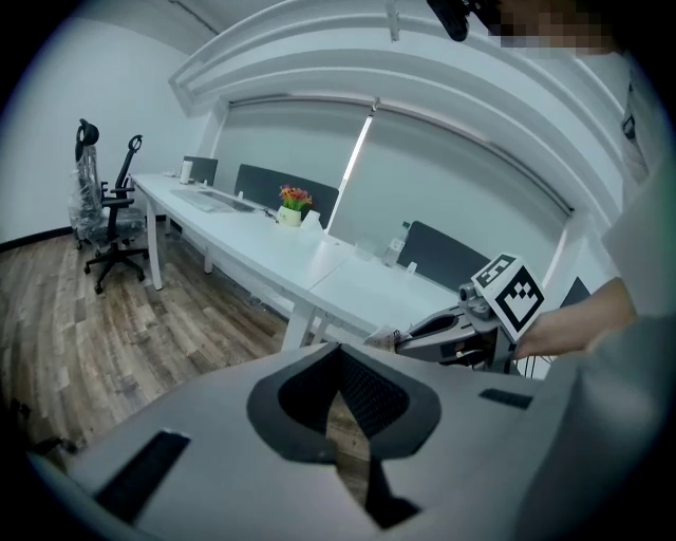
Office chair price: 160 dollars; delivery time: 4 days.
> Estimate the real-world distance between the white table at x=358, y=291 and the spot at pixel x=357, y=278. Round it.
A straight line from the white table at x=358, y=291 to the spot at pixel x=357, y=278 would be 3 inches long.
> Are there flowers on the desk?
Yes, there are.
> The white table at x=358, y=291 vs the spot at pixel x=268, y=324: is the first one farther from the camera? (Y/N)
N
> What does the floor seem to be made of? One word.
Wood
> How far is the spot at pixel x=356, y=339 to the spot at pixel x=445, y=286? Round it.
The Euclidean distance from the spot at pixel x=356, y=339 to the spot at pixel x=445, y=286 measures 29 inches.
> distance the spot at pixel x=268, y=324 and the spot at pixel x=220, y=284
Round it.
The distance from the spot at pixel x=268, y=324 to the spot at pixel x=220, y=284 is 24 inches.
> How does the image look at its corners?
The corners are dark, with the fisheye view fading to black.
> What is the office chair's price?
160 dollars
